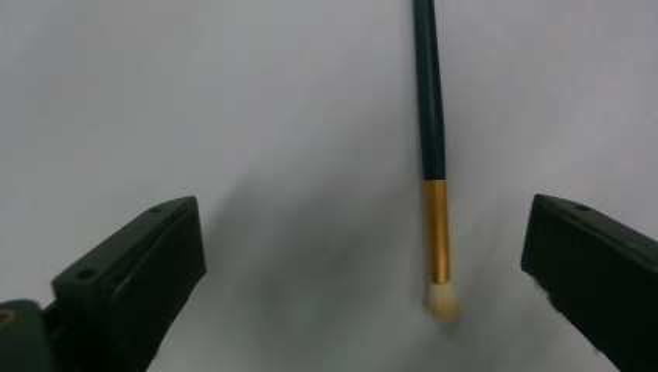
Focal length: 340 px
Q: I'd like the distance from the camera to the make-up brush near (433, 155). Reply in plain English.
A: From where the picture was taken, the make-up brush near (433, 155) is about 11.6cm away.
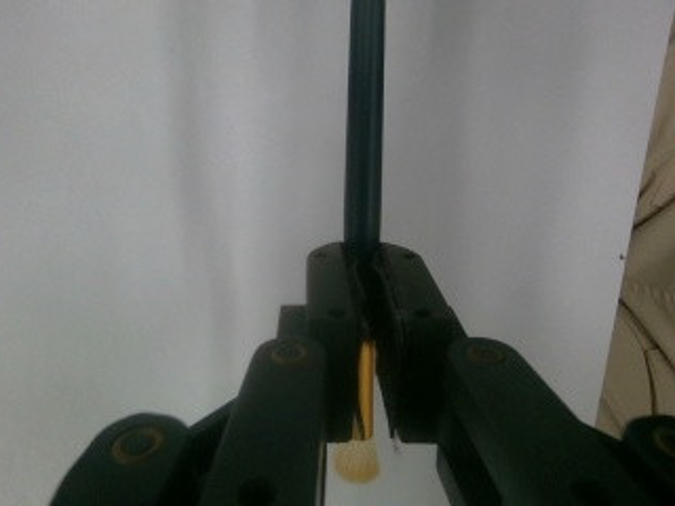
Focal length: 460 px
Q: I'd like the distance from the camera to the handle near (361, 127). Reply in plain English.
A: From where the picture was taken, the handle near (361, 127) is about 8.4cm away.
